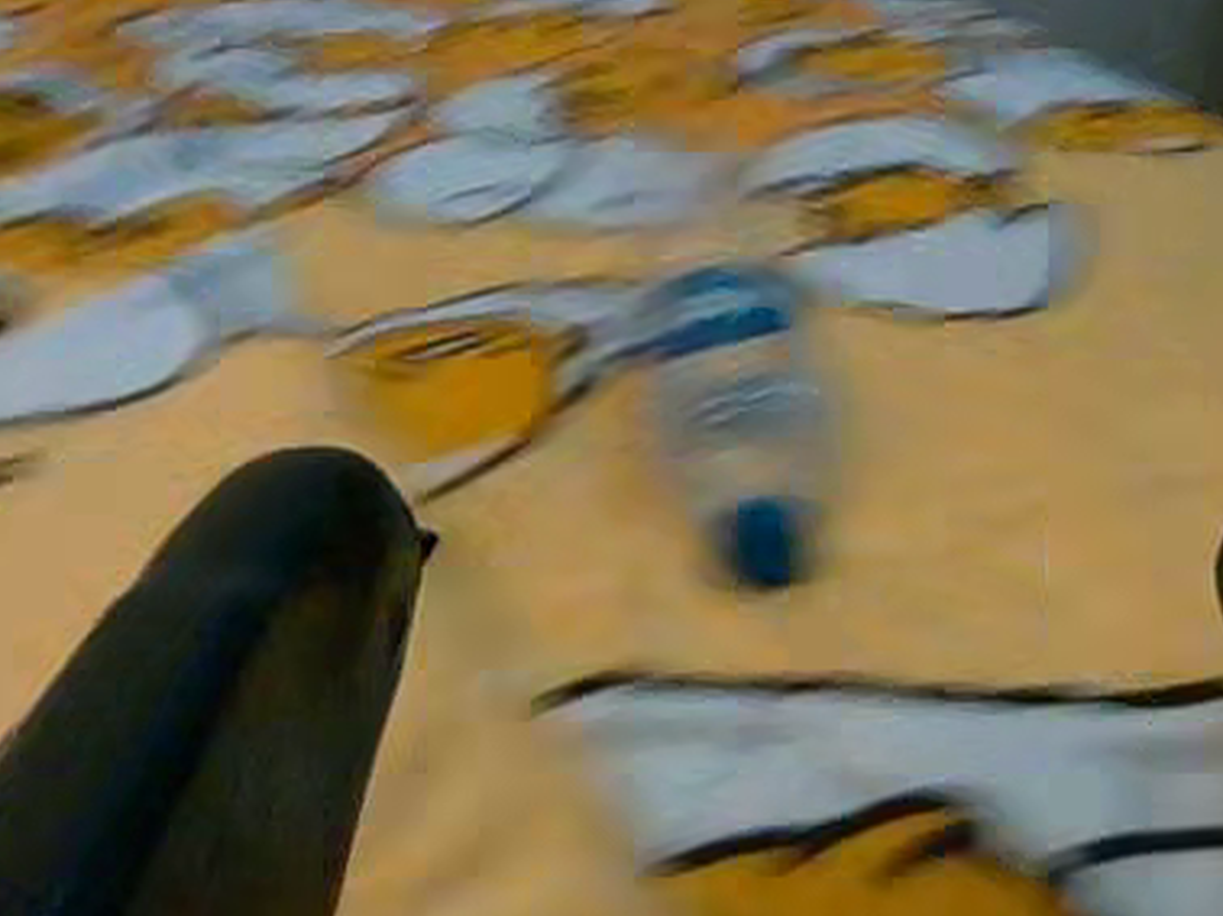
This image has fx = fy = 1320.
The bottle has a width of 5.2 cm.
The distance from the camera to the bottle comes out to 42.2 cm.
